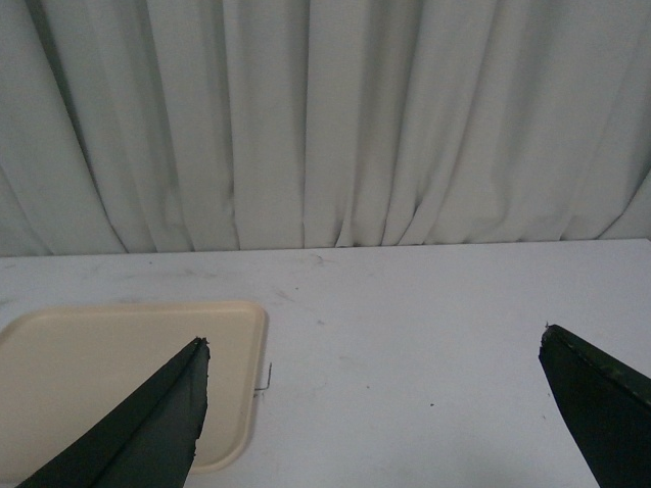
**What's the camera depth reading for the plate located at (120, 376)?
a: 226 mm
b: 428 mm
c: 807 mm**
b

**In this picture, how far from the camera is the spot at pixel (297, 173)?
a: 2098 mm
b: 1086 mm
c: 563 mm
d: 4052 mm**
c

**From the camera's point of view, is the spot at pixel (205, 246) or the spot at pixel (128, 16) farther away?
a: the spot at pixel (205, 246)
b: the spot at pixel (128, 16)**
a

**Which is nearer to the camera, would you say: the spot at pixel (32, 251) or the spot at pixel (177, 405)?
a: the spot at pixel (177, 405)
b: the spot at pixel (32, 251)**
a

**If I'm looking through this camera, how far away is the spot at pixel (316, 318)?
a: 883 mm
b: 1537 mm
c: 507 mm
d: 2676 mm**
c

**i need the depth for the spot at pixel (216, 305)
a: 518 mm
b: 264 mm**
a

